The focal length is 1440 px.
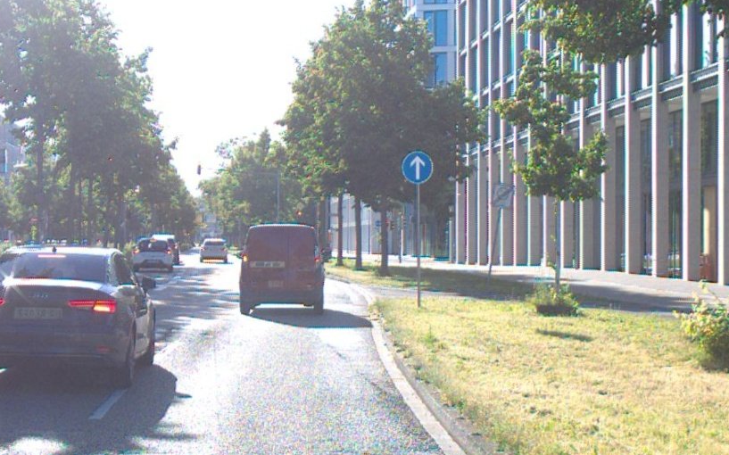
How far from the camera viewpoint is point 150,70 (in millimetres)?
56025

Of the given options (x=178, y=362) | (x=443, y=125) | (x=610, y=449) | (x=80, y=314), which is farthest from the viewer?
(x=443, y=125)

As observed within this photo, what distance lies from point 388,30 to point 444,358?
40.9 metres

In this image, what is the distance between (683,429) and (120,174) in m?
67.6

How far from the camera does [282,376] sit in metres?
15.9

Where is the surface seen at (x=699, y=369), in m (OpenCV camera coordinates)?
(3.78, 1.53, 16.65)

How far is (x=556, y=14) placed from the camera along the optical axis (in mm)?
18831

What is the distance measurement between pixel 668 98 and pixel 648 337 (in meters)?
38.7

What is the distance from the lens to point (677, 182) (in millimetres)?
61379

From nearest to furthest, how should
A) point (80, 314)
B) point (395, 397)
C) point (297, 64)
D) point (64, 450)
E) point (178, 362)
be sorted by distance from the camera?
point (64, 450) → point (80, 314) → point (395, 397) → point (178, 362) → point (297, 64)

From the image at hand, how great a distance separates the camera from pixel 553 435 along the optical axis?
32.7ft

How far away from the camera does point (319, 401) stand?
13799 mm

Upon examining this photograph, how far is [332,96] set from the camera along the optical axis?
189ft

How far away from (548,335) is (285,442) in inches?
407

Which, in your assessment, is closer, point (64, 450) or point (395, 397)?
point (64, 450)

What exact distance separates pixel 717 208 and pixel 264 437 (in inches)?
1902

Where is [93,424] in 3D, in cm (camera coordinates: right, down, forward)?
(-224, 155, 1175)

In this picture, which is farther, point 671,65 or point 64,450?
point 671,65

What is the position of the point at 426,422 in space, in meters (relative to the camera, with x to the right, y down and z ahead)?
(0.53, 1.61, 12.56)

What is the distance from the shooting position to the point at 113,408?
1279 centimetres

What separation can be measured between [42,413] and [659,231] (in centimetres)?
4793

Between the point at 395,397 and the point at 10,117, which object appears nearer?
the point at 395,397

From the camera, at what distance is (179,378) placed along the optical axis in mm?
15488
